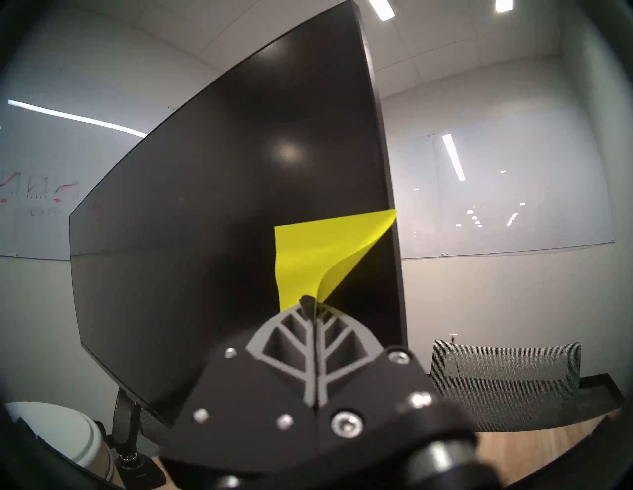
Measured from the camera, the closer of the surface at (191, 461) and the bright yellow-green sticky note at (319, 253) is the surface at (191, 461).
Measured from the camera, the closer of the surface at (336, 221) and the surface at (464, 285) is the surface at (336, 221).
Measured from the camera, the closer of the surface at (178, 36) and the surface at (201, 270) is the surface at (201, 270).
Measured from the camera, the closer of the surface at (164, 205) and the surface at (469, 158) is the surface at (164, 205).
